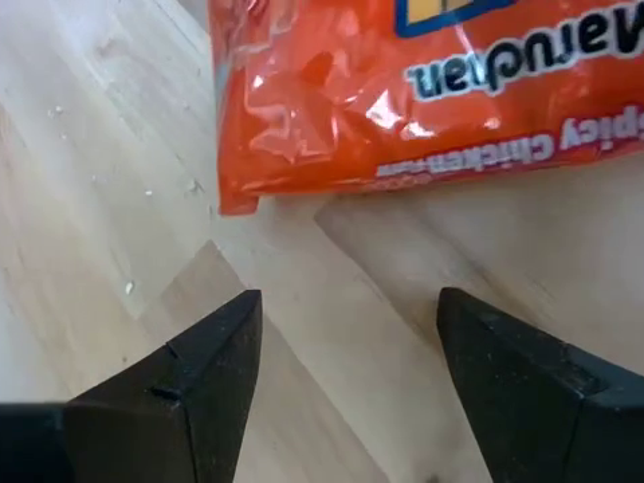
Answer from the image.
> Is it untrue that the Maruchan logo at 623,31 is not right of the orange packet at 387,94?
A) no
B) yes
B) yes
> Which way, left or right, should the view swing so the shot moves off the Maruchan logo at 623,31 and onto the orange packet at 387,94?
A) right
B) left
B) left
